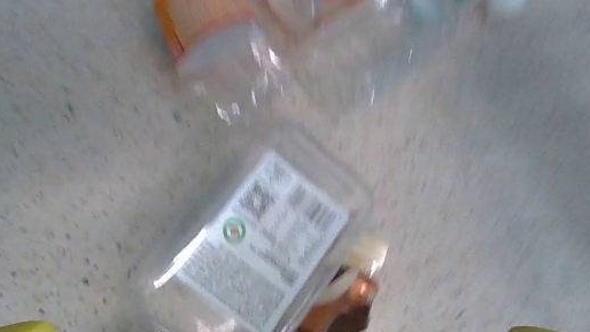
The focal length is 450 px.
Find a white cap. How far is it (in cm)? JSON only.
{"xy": [506, 0], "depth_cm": 35.0}
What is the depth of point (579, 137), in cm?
38.2
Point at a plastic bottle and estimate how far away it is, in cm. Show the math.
Pixel: (225, 290)
Opposite edges: (181, 226), (296, 325)
Apparent span = √((296 − 181)² + (325 − 226)²) = 152 px
Real span ≈ 8.1 cm
Distance from the camera = focal length × real span ÷ apparent span = 450 × 8.1 ÷ 152 = 24.0 cm
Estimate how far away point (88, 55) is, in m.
0.280
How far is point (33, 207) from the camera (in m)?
0.259
